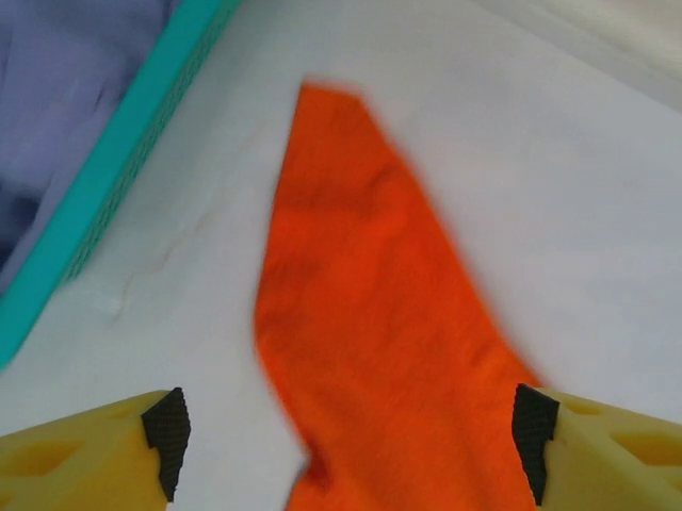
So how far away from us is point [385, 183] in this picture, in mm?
about 270 millimetres
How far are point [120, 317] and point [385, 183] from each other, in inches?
about 7.2 inches
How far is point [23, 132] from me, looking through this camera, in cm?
about 20.3 centimetres
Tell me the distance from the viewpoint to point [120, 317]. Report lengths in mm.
about 249 millimetres
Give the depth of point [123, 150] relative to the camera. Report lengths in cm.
about 15.5 centimetres
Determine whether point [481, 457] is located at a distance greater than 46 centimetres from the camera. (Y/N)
N
